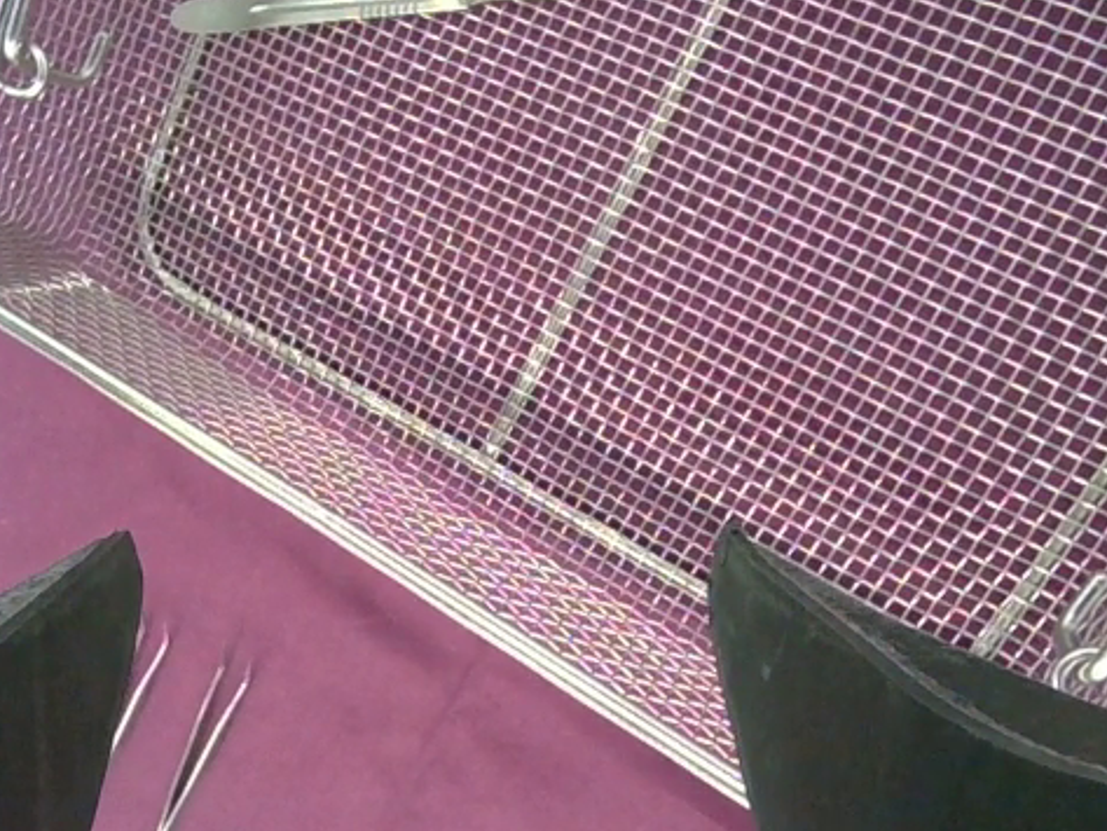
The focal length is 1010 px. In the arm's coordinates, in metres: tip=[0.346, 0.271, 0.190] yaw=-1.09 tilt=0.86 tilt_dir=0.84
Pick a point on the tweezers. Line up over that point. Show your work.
Tweezers: pixel (193, 752)
Going straight down, the gripper lands at: (638, 445)
Gap right in the image ≈ -0.167 m
Gap up in the image ≈ -0.125 m
Image right, in the arm's axes = (cos(yaw), sin(yaw)) = (cos(-1.09), sin(-1.09)) = (0.462, -0.887)
Image up, in the arm's axes = (-sin(yaw), cos(yaw)) = (0.887, 0.462)
Move = gap right · image right + gap up · image up = -0.167 · (0.462, -0.887) + (-0.125) · (0.887, 0.462) = (-0.188, 0.090) m
Target = tip + move = (0.346, 0.271) + (-0.188, 0.090) = (0.158, 0.361) m
Length of the move = √((-0.188)² + 0.090²) = 0.208 m
Already lined up (within 0.02 m)? 0.208 ≥ 0.02, so no
